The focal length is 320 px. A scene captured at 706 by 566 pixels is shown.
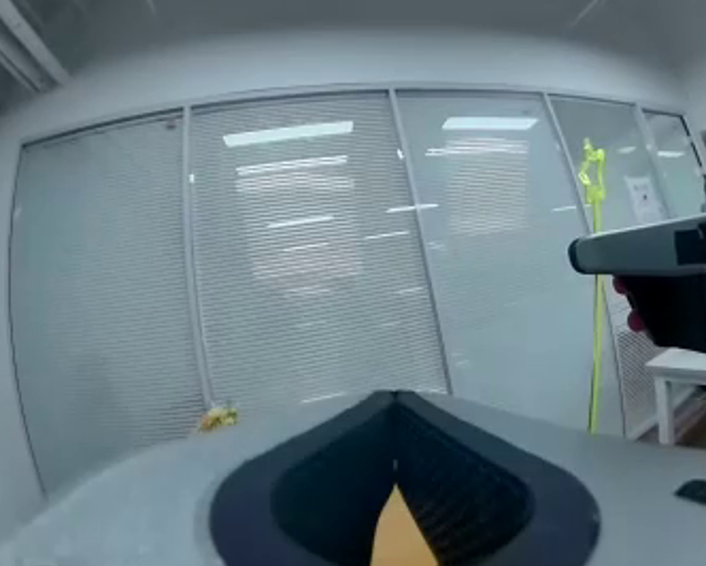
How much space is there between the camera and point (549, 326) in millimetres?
1494

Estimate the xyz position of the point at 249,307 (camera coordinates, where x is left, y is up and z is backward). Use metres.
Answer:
(0.444, -0.110, -1.379)

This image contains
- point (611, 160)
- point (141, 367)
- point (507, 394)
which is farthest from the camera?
point (611, 160)

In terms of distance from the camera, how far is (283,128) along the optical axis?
1.427 metres

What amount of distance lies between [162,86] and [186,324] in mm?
1195

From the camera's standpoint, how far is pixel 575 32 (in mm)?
1656

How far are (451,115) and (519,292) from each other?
1004 millimetres

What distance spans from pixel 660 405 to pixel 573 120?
170.6cm

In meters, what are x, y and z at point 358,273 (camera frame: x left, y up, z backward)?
(-0.023, 0.041, -1.423)

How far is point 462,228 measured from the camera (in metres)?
1.477

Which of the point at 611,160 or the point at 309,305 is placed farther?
the point at 611,160

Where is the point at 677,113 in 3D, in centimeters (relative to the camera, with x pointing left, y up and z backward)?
(-285.7, 141.7, -174.8)

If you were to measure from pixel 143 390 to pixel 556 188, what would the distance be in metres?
2.323

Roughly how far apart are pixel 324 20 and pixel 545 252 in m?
1.804

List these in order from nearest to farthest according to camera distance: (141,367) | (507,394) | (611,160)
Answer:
(141,367) < (507,394) < (611,160)

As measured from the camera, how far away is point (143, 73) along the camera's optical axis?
1345mm

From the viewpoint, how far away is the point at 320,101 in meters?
1.449

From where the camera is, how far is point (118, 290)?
131.5 cm

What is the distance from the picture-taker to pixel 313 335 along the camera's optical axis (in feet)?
4.582

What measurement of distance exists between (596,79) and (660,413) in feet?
7.350

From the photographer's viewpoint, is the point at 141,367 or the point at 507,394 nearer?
the point at 141,367

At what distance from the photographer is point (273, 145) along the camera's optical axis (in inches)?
55.82

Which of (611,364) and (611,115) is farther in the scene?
(611,115)
